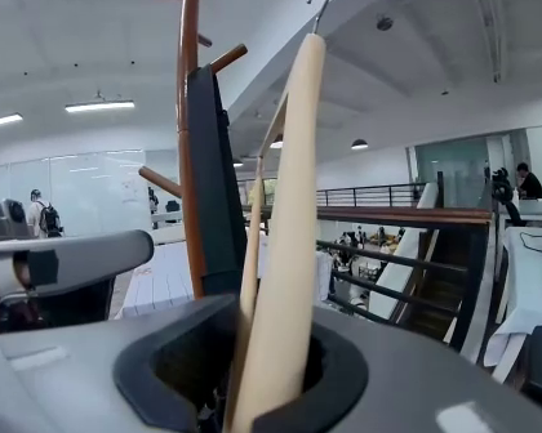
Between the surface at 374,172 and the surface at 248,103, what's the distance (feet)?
17.6
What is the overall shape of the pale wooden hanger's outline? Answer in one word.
Triangular
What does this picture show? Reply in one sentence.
A pale wooden hanger stands close to the camera in front of a brown wooden rack with pegs and something dark hanging on it, inside a bright indoor space with railings, a staircase and a few people in the background.
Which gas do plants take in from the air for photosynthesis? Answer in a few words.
Carbon dioxide
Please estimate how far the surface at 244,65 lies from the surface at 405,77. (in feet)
11.2
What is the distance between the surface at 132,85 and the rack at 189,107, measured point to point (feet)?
14.4
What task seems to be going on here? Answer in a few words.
Handling a clothes hanger
